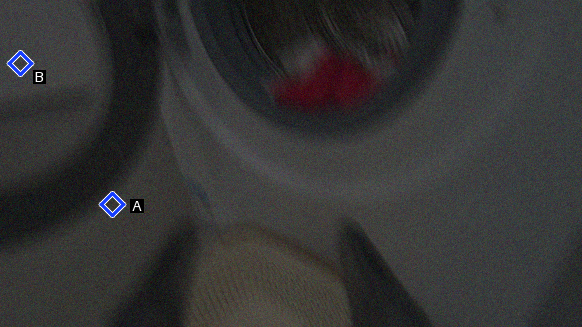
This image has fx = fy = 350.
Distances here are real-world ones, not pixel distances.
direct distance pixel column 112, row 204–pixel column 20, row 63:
50.6 cm.
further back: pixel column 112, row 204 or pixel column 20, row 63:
Pixel column 112, row 204.
